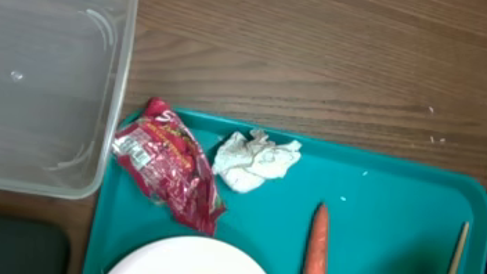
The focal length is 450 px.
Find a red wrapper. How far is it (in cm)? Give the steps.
Position in the image: (158, 152)
Edge pixels: (134, 122), (215, 221)
Size in pixels = √((215 − 134)² + (221 − 122)²) = 128 px
Physical size ≈ 11.7 cm
Distance from the camera = focal length × physical size / size in pixels = 450 × 11.7 / 128 = 41.1 cm
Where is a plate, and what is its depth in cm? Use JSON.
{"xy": [195, 263], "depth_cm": 42.8}
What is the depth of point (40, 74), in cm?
40.8
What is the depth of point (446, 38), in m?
0.495
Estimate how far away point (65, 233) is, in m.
0.414
